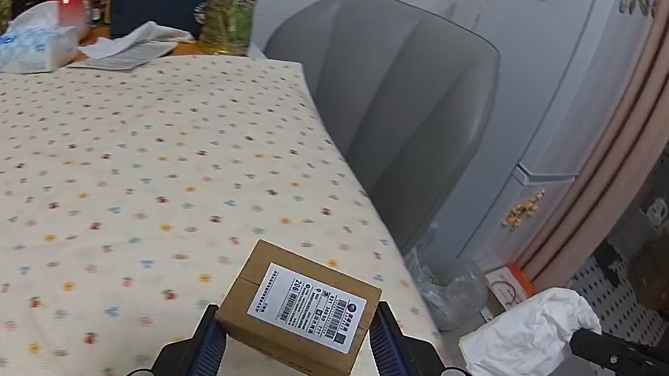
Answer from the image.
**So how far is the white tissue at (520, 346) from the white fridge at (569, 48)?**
Somewhere around 0.912 m.

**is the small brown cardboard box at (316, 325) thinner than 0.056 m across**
Yep.

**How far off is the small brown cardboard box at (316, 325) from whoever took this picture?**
Roughly 0.104 m from the viewpoint.

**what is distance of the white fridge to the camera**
It's 0.633 m away.

